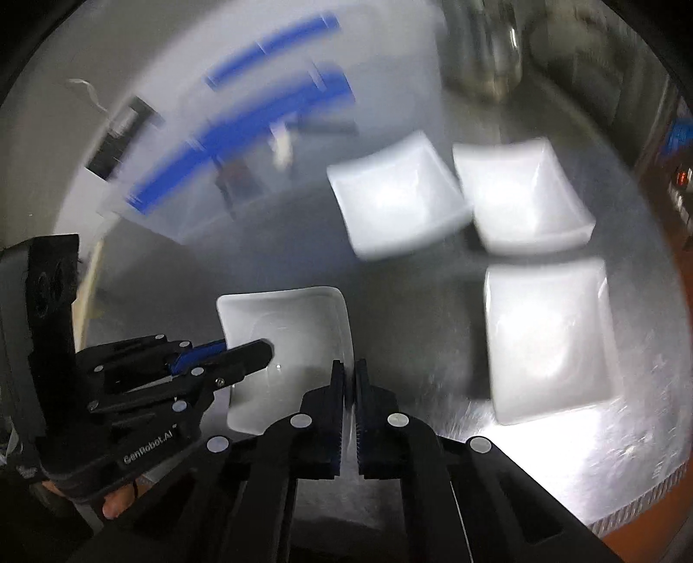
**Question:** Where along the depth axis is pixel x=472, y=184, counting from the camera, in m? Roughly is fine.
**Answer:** 0.18 m

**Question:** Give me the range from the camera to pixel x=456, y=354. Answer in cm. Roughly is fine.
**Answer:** 17 cm

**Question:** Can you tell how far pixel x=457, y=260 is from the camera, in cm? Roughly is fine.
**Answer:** 19 cm

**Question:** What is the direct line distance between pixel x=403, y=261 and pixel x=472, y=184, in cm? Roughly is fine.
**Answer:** 9 cm

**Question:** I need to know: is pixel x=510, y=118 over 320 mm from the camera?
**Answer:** no

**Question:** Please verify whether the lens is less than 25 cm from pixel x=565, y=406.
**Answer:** yes

